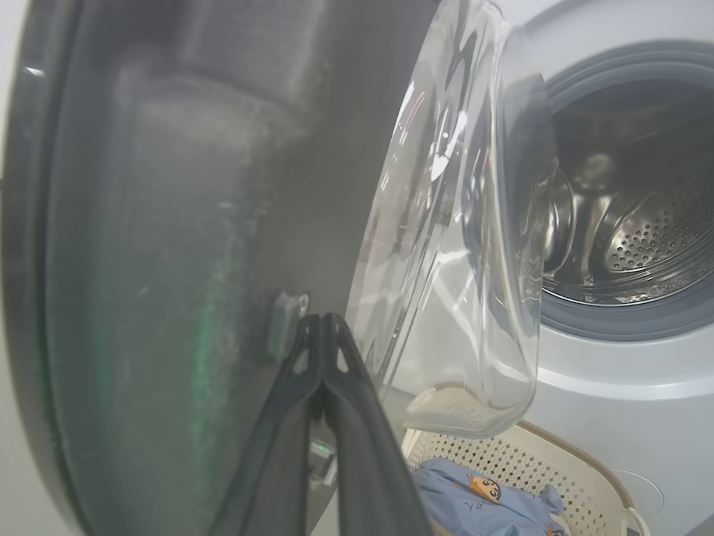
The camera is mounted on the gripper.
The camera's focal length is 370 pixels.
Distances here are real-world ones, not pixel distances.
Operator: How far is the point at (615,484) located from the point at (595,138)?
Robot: About 44.0 cm
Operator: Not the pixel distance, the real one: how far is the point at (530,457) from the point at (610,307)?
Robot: About 25.3 cm
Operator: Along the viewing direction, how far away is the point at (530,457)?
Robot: About 56.3 cm
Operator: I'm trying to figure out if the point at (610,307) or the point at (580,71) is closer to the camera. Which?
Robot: The point at (580,71)
